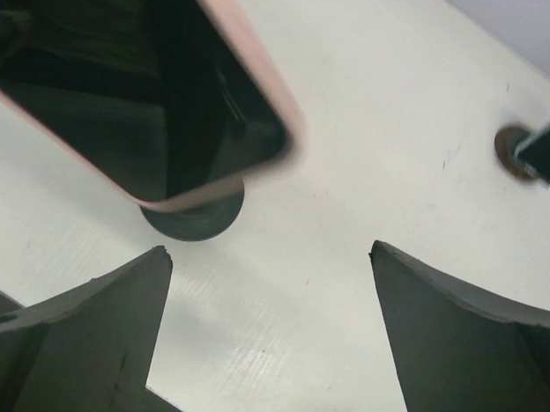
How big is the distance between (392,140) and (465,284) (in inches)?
15.50

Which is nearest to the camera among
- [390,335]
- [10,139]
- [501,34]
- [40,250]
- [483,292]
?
[483,292]

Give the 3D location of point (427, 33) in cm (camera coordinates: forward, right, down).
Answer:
(53.9, 24.0, -27.1)

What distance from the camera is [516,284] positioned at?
0.44m

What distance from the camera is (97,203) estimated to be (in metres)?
0.34

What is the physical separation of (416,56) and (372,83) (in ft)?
0.33

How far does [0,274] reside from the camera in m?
0.31

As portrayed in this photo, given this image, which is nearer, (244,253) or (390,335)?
(390,335)

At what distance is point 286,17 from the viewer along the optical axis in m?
0.48

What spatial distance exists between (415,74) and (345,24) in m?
0.13

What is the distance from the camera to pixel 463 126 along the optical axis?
49.9cm

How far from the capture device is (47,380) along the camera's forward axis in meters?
0.07

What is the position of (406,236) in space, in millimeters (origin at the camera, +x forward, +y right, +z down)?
(422, 162, 38)

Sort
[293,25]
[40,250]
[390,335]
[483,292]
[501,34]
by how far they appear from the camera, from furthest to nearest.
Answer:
1. [501,34]
2. [293,25]
3. [40,250]
4. [390,335]
5. [483,292]

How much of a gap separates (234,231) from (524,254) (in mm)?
393

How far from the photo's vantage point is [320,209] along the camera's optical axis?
0.40 metres

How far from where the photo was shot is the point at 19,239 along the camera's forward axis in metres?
0.32

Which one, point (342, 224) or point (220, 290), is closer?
point (220, 290)

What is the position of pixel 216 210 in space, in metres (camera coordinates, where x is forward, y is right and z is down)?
(0.366, -0.062, 0.005)

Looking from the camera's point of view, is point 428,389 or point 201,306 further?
point 201,306

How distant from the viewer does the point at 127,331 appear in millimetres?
104

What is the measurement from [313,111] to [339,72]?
0.258ft
